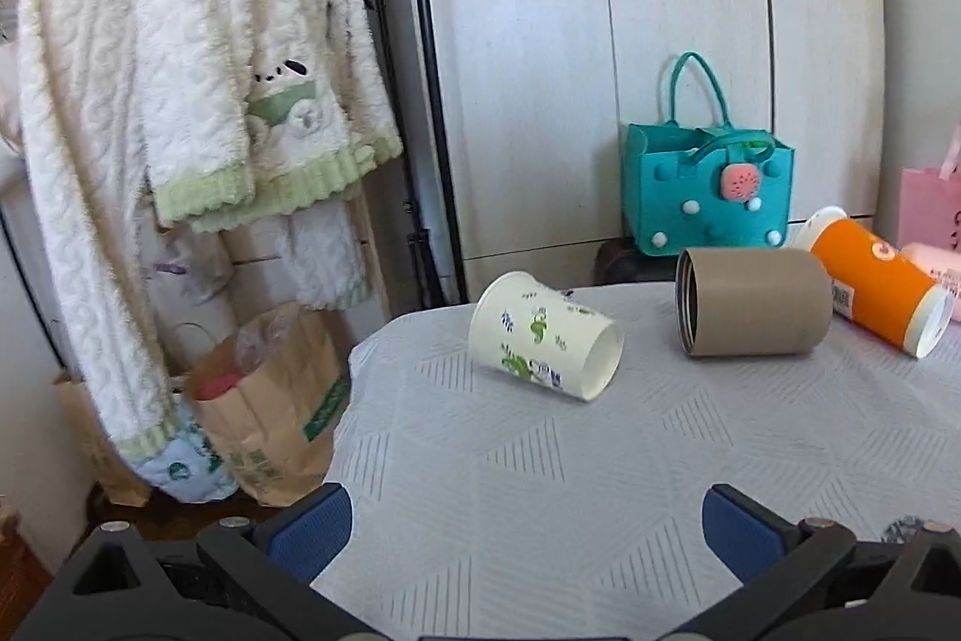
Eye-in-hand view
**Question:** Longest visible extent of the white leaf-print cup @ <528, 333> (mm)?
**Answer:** Judging from the image, the white leaf-print cup @ <528, 333> is about 100 mm long.

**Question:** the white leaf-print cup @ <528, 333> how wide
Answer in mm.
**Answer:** Measured across, the white leaf-print cup @ <528, 333> comes to 58 mm.

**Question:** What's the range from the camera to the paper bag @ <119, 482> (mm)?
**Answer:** Relative to the camera, the paper bag @ <119, 482> sits at a depth of 981 mm.

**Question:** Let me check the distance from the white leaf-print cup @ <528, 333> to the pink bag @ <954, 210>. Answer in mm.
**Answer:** The white leaf-print cup @ <528, 333> and the pink bag @ <954, 210> sit about 1016 mm from each other.

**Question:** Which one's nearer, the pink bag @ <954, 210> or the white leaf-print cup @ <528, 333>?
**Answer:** Comparing the pink bag @ <954, 210> with the white leaf-print cup @ <528, 333>, the nearer to the camera is the white leaf-print cup.

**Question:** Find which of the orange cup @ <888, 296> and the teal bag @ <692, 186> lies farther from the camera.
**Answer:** Of the orange cup @ <888, 296> and the teal bag @ <692, 186>, the more remote from the camera is the teal bag.

